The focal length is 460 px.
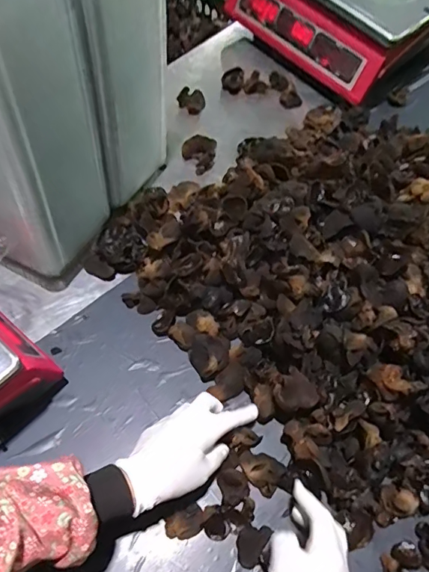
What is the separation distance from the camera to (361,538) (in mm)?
431

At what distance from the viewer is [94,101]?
0.52 m

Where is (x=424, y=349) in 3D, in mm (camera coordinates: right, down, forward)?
(214, 70, 480)

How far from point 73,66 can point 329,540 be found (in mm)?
487

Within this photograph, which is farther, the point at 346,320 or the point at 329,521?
the point at 346,320

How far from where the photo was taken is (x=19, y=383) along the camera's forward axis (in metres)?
0.43

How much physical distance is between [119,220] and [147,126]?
0.379 ft

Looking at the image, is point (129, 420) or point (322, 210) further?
point (322, 210)

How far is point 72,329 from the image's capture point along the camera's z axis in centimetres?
55.5

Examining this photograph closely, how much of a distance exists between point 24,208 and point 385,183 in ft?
1.34

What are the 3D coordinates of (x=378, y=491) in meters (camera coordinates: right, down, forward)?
(0.173, 0.218, 0.457)

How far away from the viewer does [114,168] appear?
0.59 metres

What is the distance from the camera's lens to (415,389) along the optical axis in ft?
1.50

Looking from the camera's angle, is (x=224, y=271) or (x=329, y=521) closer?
(x=329, y=521)

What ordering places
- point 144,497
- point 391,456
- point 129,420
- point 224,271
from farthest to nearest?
point 224,271 > point 129,420 > point 391,456 > point 144,497

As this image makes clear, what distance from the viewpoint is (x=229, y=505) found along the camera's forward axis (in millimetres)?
438

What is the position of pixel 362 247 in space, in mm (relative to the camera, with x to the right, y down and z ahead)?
(165, -35, 550)

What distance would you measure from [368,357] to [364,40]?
0.47 metres

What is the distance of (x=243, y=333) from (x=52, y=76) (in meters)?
0.32

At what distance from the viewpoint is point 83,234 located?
621 millimetres

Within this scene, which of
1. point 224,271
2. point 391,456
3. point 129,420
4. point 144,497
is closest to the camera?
point 144,497

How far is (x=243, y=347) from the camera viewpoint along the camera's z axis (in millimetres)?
529
